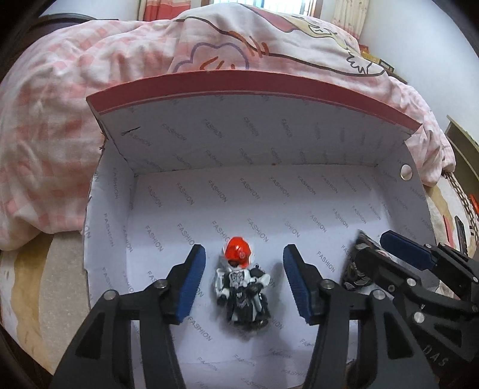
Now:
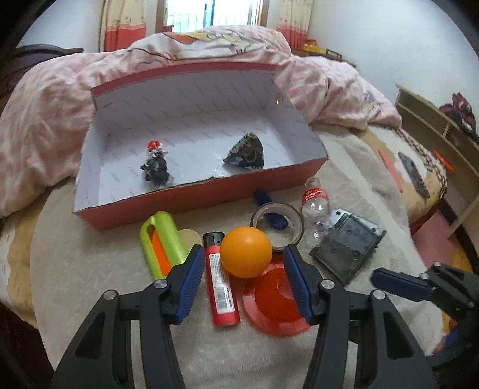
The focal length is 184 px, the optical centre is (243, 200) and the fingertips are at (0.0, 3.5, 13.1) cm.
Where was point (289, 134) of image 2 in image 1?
[402, 226]
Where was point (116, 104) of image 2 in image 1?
[149, 131]
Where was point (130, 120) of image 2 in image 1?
[178, 159]
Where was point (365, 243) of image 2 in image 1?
out of view
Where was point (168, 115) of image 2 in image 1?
[248, 159]
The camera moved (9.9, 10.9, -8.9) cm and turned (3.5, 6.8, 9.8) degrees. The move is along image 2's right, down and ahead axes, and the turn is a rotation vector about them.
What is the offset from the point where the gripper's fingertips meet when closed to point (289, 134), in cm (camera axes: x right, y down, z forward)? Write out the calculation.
In image 1: (402, 226)
Lens distortion: too large to triangulate
Depth: about 25.6 cm
Right of the camera: about 6.9 cm
Down from the camera: about -9.8 cm
Offset = (right, down, depth) - fingertips = (6.9, -9.8, 25.6) - (0.0, 3.5, 13.1) = (6.9, -13.3, 12.5) cm
Would closing now pinch that exact spot? no
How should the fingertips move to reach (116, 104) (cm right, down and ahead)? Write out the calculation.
In image 1: (149, 131)
Lens distortion: too large to triangulate
Depth: about 18.8 cm
Right of the camera: about -17.9 cm
Down from the camera: about -13.6 cm
Offset = (right, down, depth) - fingertips = (-17.9, -13.6, 18.8) - (0.0, 3.5, 13.1) = (-17.9, -17.1, 5.7) cm
Would closing now pinch that exact spot? no
